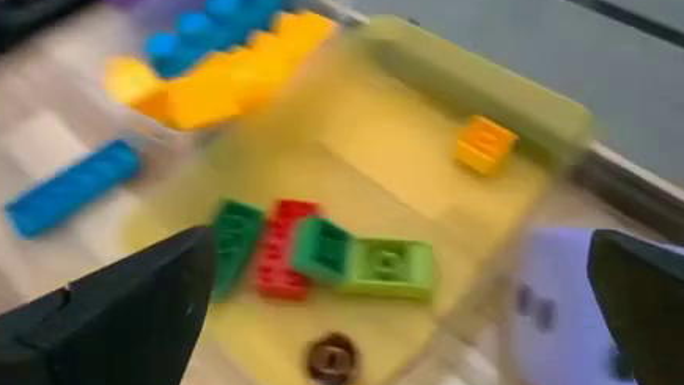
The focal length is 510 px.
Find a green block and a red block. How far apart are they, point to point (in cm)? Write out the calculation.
Green block: at (390, 263), depth ~ 32.7 cm
Red block: at (282, 283), depth ~ 32.0 cm
Offset across the image ~ 6.9 cm
Depth offset = 32.7 - 32.0 = 0.7 cm
Total distance = sqrt(offset across the image**2 + depth offset**2) = sqrt(6.9**2 + 0.7**2) = 6.9 cm
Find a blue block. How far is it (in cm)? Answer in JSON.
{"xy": [51, 203], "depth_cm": 37.3}
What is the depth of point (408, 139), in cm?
41.1
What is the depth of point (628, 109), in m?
1.548
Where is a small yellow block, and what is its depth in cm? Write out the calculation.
Position in the image: (485, 145)
Edge pixels: (461, 132), (504, 158)
Span in the image = sqrt((504 - 461)**2 + (158 - 132)**2) = 50 px
Real span ~ 3.7 cm
Distance = focal length * real span / span in the image = 510 * 3.7 / 50 = 37.7 cm
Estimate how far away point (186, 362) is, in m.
0.093
